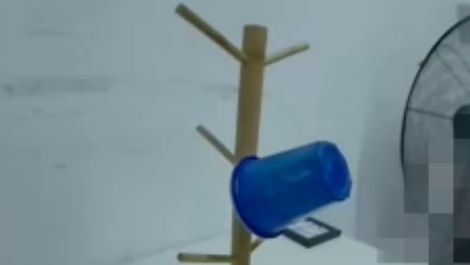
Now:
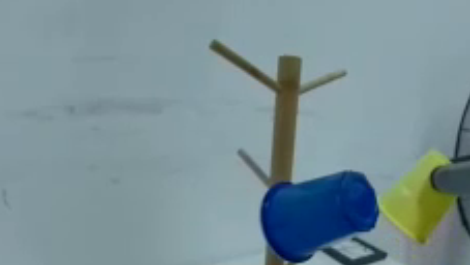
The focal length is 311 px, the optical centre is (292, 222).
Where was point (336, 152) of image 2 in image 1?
[288, 131]
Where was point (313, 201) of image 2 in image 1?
[285, 174]
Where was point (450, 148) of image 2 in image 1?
[397, 126]
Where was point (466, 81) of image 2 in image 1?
[413, 63]
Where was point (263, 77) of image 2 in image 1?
[229, 46]
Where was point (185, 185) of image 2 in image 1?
[135, 169]
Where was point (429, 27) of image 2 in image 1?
[377, 10]
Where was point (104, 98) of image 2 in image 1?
[47, 76]
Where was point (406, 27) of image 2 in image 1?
[356, 9]
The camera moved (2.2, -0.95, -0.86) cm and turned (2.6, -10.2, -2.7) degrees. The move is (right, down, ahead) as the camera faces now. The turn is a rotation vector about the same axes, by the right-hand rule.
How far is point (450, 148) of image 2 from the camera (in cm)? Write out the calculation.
Match in image 1: (397, 126)
Lens distortion: too large to triangulate
Estimated depth ≈ 102.7 cm
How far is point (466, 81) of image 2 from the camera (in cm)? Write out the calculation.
Match in image 1: (413, 63)
Lens distortion: too large to triangulate
Estimated depth ≈ 97.6 cm
